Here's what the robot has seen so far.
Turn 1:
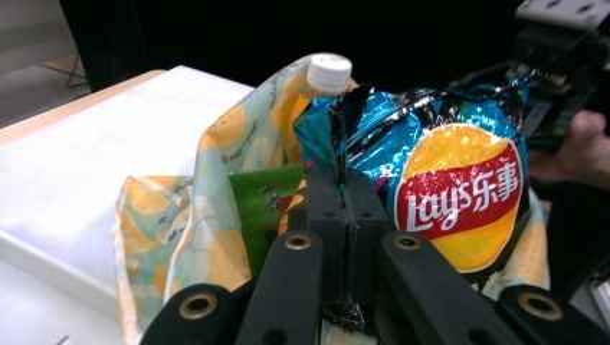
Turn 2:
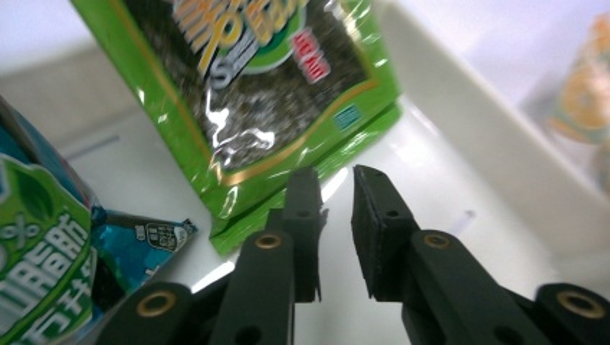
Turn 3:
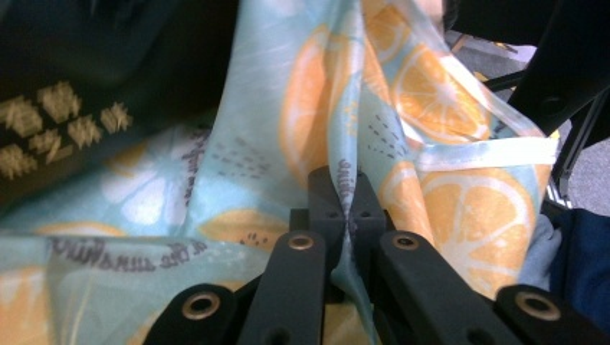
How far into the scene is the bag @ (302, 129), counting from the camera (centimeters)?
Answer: 12.0 centimetres, roughly.
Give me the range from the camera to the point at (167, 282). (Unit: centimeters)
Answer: It's roughly 9.4 centimetres from the lens.
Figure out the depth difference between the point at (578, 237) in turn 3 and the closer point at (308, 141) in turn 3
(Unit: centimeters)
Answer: 10.9 centimetres farther.
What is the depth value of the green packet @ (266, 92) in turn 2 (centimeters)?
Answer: Maybe 11.9 centimetres.
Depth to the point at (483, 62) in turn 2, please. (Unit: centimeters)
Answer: It's roughly 21.2 centimetres from the lens.
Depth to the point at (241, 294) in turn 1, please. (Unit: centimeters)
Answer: The depth is 6.4 centimetres.
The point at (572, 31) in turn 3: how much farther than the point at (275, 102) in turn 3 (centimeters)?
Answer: The point at (572, 31) in turn 3 is 14.0 centimetres farther back.
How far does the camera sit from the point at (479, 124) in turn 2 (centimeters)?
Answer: Depth: 14.7 centimetres.
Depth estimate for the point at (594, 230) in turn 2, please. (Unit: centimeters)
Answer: That's 13.0 centimetres.
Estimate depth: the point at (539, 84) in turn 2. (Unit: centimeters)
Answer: Around 21.4 centimetres.
